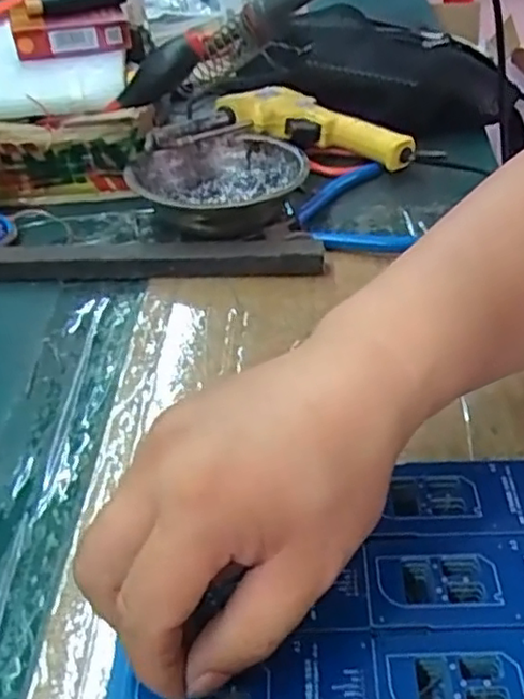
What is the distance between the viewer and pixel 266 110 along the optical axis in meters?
0.580

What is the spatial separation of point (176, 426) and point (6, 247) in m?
0.308

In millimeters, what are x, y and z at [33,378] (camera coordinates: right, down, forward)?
(-130, 17, 421)

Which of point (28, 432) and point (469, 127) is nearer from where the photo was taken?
point (28, 432)

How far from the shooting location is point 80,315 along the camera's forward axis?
0.456m

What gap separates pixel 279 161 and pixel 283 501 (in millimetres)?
378

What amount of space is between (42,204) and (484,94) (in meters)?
0.374

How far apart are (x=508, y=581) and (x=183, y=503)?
0.470 feet

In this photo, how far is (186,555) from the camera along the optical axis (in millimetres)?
223

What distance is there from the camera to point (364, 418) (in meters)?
0.239

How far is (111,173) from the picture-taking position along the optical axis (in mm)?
556

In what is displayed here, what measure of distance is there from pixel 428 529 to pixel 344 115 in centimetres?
38.4

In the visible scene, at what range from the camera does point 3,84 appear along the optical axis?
544 mm

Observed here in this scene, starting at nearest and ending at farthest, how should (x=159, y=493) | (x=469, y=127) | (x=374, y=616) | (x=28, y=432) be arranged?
(x=159, y=493), (x=374, y=616), (x=28, y=432), (x=469, y=127)

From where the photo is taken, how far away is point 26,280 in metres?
0.491

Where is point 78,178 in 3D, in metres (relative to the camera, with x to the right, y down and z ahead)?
(-0.139, -0.130, 0.559)

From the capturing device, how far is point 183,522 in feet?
0.729

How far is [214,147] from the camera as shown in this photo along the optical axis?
1.861 ft

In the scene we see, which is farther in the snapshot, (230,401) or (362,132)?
(362,132)

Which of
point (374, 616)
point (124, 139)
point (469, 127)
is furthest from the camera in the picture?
point (469, 127)

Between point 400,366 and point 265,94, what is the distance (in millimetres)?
419

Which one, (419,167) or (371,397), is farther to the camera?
(419,167)

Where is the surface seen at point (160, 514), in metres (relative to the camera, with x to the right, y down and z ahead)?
(-0.031, 0.051, 0.225)
